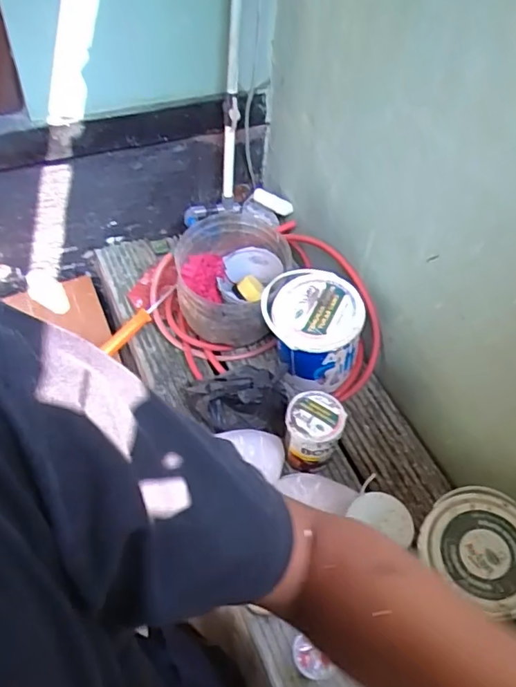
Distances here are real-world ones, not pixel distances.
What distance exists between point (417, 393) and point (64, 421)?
1.056 m

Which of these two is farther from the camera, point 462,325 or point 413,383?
point 413,383

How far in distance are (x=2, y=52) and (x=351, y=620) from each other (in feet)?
3.935

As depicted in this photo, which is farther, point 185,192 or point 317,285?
point 185,192

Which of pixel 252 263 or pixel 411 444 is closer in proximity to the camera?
pixel 411 444

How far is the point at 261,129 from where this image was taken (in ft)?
4.586

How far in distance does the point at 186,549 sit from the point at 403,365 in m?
0.982

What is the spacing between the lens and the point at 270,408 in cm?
115.0

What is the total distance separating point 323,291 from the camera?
3.849 ft

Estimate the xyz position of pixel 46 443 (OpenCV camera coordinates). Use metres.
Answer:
(-0.073, 0.034, 0.190)

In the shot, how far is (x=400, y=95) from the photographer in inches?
41.33

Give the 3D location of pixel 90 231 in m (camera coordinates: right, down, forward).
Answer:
(-0.425, -0.283, 1.399)

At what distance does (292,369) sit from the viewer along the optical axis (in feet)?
3.907

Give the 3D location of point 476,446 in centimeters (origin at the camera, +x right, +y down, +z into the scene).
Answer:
(41.0, 19.3, 103.8)

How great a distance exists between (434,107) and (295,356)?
543mm

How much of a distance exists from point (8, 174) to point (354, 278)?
751 mm

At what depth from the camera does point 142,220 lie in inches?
58.07

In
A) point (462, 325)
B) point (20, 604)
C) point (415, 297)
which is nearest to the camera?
point (20, 604)

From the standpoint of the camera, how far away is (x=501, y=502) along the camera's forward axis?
900 mm

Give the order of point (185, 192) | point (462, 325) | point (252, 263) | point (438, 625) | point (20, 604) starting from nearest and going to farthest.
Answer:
point (20, 604)
point (438, 625)
point (462, 325)
point (252, 263)
point (185, 192)

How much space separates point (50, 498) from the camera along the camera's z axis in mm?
197

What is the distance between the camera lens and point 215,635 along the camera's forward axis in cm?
139.9
